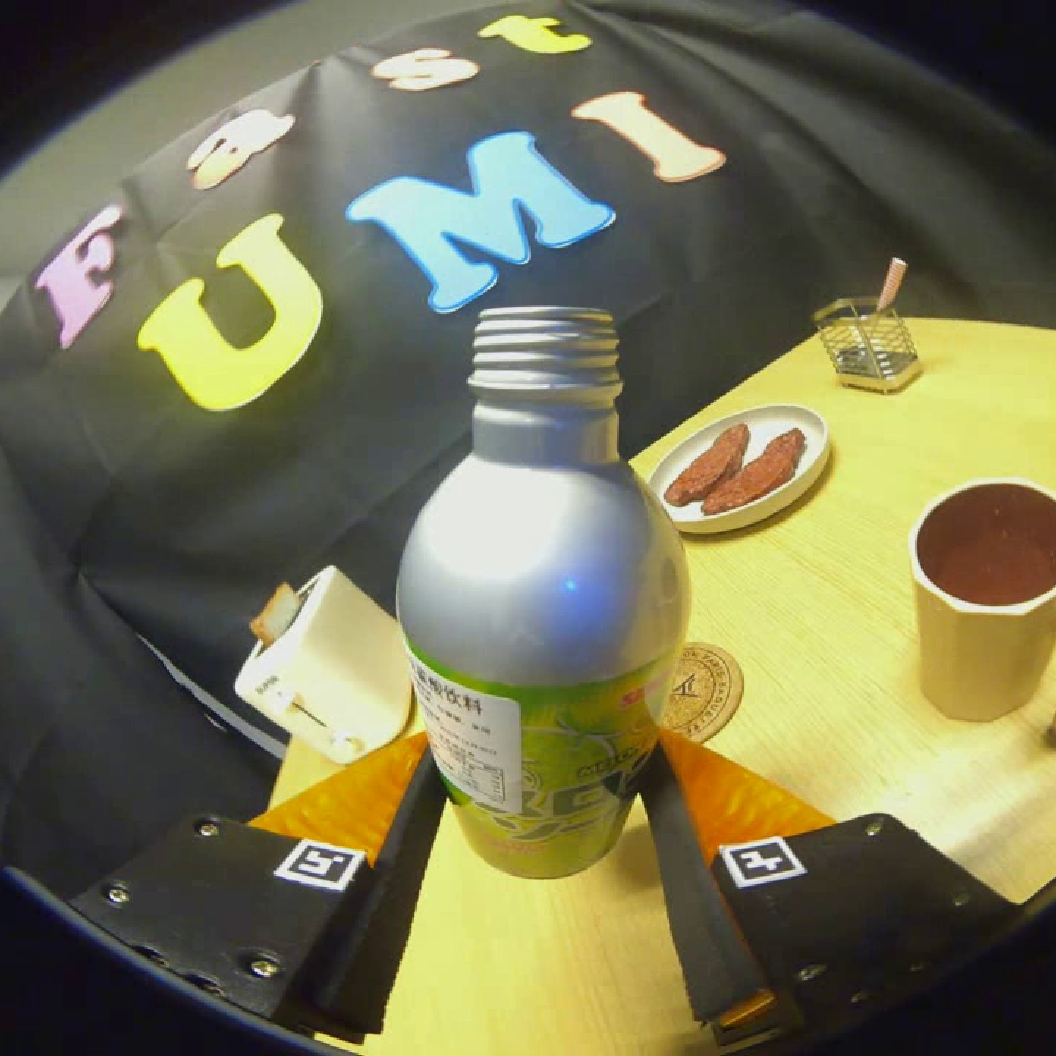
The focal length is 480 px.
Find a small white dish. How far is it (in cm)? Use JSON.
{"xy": [770, 420], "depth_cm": 48.3}
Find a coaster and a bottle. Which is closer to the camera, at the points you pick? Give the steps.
Coaster: pixel (704, 684), depth ~ 28.4 cm
Bottle: pixel (541, 584), depth ~ 7.7 cm
Compare the depths: 7.7 < 28.4
Closer: bottle
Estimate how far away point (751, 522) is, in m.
0.38
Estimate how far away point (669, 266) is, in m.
0.60
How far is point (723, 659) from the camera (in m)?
0.29
